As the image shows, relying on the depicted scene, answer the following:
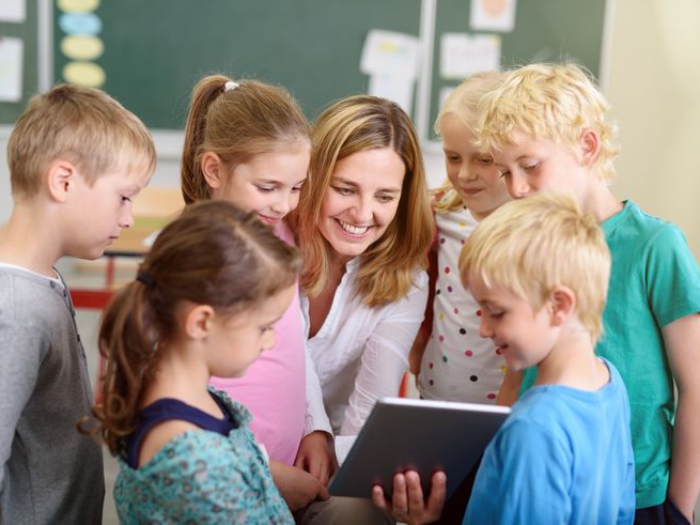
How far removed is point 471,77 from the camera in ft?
5.99

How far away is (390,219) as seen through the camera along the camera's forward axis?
1730 millimetres

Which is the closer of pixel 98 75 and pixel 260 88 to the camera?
pixel 260 88

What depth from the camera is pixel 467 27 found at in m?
4.77

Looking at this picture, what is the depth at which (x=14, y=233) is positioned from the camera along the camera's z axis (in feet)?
4.19

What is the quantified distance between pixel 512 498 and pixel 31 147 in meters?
0.84

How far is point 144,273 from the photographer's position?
1127mm

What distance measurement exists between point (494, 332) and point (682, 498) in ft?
1.72

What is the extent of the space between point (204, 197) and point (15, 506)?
26.3 inches

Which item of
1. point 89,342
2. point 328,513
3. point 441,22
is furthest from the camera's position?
point 441,22

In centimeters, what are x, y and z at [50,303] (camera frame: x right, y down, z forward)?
(-43, 6, 125)

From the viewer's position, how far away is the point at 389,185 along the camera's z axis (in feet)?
5.60

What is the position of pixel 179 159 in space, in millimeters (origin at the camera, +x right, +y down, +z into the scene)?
(-949, -569, 4854)

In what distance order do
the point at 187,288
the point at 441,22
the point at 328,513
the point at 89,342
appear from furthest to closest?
the point at 441,22 > the point at 89,342 > the point at 328,513 > the point at 187,288

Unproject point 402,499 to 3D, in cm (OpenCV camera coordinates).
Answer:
(8, 36, 134)

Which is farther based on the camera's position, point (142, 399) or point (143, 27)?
point (143, 27)

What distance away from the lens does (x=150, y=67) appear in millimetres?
4643

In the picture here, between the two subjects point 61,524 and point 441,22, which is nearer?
point 61,524

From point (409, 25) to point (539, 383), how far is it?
3.80 m

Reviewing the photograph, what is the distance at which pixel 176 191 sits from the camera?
375cm

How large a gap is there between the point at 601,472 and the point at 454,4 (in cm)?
392

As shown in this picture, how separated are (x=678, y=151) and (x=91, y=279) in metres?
3.55

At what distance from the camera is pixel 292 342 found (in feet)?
5.21
